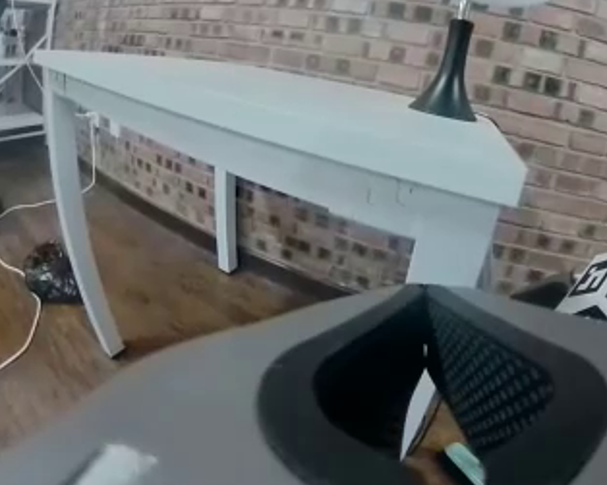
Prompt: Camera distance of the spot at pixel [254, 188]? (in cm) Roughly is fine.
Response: 106

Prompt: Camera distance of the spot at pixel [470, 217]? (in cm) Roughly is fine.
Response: 16

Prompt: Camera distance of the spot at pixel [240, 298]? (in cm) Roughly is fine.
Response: 112

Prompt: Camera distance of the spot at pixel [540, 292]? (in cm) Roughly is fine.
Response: 31

